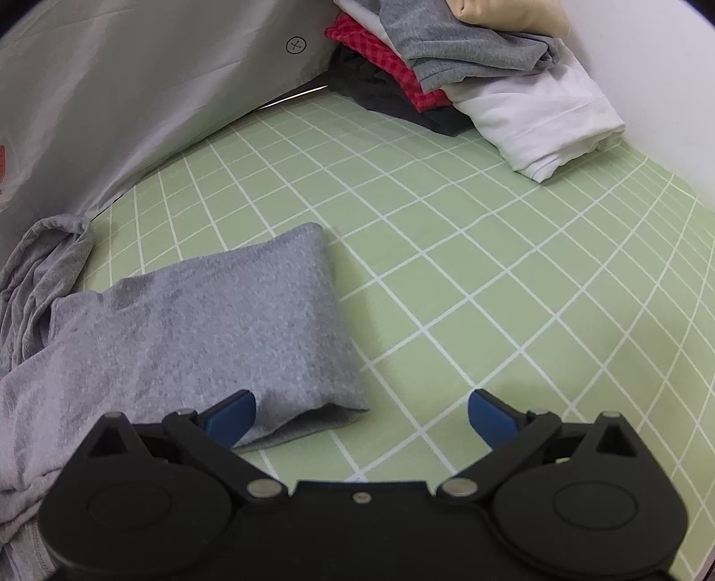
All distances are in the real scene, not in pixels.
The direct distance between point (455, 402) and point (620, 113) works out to 47.3 cm.
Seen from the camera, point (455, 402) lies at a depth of 17.1 cm.
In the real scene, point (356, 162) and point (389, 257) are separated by 13.2 cm, point to point.
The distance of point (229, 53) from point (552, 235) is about 40.4 cm.
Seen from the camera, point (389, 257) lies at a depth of 23.0 cm.
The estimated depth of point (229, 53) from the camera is 28.9 cm.
